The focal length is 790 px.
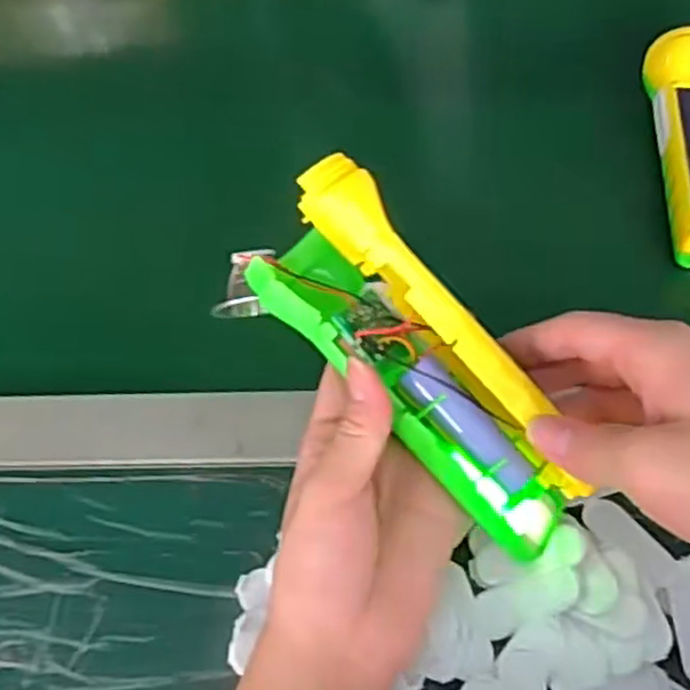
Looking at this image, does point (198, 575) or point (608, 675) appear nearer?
point (608, 675)

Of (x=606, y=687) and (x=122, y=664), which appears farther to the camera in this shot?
(x=122, y=664)

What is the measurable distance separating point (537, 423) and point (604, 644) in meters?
0.102

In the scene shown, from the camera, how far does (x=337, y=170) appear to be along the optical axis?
30.5cm

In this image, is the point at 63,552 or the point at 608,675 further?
the point at 63,552

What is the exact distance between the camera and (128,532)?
0.385 metres

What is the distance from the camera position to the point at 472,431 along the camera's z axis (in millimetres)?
323

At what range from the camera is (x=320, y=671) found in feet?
0.958

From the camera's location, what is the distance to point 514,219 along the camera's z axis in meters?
0.797

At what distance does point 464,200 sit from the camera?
82.1cm

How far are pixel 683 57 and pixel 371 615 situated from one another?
0.388 meters

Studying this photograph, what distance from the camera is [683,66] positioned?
1.547 feet

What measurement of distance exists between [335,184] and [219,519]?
0.567ft

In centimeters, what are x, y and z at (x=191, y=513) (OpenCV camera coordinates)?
(-7.2, 7.9, 38.6)

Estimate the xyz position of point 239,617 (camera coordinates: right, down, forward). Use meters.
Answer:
(-0.045, 0.116, 0.352)

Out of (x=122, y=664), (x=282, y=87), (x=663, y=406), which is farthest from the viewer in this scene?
(x=282, y=87)

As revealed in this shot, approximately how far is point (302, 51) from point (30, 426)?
67.5cm

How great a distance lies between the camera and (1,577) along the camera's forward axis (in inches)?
14.94

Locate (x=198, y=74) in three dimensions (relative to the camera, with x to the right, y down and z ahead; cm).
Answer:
(-17.7, -32.8, 94.9)

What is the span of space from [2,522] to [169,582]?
0.293ft

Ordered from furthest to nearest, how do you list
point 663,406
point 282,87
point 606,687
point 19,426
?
1. point 282,87
2. point 19,426
3. point 606,687
4. point 663,406

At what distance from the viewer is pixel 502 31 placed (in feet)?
2.300

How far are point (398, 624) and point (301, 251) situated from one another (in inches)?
6.41
